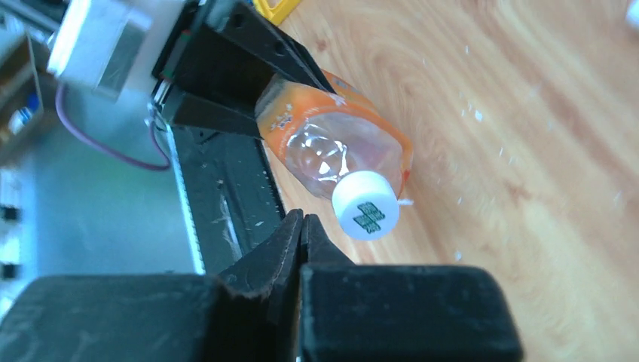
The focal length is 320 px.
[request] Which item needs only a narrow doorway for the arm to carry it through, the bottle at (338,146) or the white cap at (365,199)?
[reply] the white cap
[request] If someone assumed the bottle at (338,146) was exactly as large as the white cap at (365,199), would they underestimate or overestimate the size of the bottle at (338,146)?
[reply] underestimate
